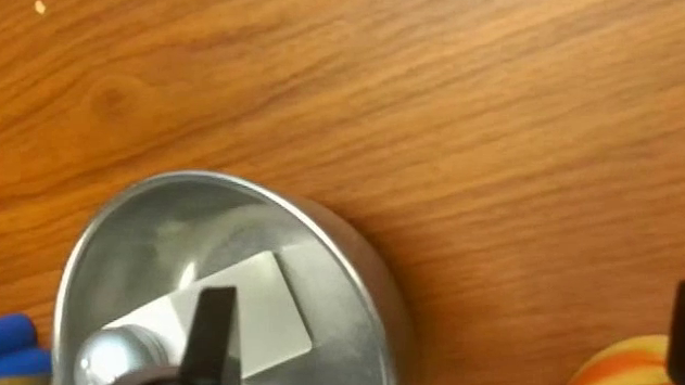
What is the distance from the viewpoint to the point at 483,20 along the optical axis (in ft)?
0.78

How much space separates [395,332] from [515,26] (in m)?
0.10

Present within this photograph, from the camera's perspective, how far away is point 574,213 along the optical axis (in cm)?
23.0

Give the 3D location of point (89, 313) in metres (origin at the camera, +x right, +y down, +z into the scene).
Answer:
(-0.086, 0.041, 0.266)

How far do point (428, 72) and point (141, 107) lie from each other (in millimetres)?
113

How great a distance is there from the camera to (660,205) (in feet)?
0.72

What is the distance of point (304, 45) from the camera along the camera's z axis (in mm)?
265

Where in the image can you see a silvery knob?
[111, 363]

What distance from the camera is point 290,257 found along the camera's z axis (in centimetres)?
27.1

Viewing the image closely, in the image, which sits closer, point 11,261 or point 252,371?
point 252,371

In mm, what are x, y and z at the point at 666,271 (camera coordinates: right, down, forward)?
(88, 22, 220)

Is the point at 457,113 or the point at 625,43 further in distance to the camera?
the point at 457,113

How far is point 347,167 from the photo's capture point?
26.1 cm

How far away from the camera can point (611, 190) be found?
225 mm

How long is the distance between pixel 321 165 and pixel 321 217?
0.04 meters

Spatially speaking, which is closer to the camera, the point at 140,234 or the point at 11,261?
the point at 140,234

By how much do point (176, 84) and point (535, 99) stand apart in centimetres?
13.0

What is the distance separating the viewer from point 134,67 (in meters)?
0.30
